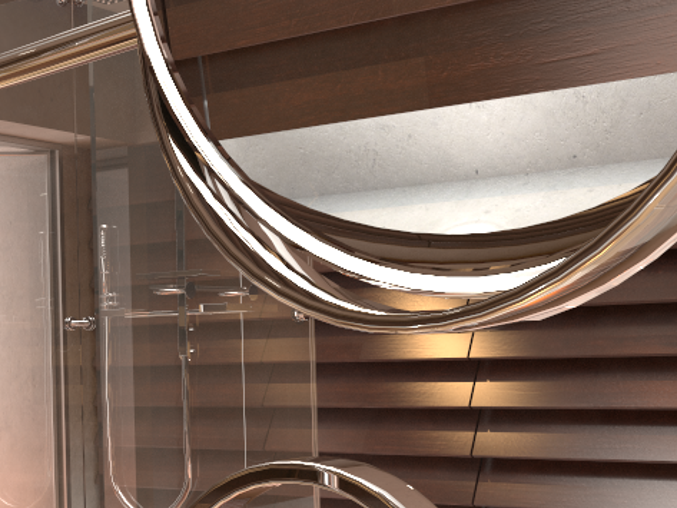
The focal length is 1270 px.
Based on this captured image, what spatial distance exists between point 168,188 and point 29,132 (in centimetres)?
103

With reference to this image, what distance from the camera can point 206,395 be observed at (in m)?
3.12

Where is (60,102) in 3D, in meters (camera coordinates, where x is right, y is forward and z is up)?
(-0.89, 4.02, 0.48)

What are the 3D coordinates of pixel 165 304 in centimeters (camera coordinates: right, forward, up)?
(-41, 301, -12)

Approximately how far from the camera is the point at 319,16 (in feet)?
1.04

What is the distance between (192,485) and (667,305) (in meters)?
2.28

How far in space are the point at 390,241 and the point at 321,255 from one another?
0.07ft

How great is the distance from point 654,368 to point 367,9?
4.54m

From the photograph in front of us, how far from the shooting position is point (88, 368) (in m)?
3.99

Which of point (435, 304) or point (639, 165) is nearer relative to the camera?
point (639, 165)

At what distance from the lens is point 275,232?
1.11 feet

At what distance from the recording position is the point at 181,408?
3032 millimetres

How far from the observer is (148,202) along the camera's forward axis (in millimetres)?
2978

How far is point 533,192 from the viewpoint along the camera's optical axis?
30 cm

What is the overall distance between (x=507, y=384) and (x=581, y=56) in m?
4.72

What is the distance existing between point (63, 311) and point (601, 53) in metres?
3.80

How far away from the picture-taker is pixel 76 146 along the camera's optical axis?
13.3 feet

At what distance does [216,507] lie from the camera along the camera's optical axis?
529mm

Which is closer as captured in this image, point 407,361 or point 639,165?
point 639,165

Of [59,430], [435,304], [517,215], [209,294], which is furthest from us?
[435,304]

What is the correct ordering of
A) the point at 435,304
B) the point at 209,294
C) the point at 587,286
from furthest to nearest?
the point at 435,304 → the point at 209,294 → the point at 587,286

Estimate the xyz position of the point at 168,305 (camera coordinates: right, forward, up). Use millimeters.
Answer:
(-408, 3017, -123)

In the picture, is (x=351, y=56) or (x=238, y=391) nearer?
(x=351, y=56)
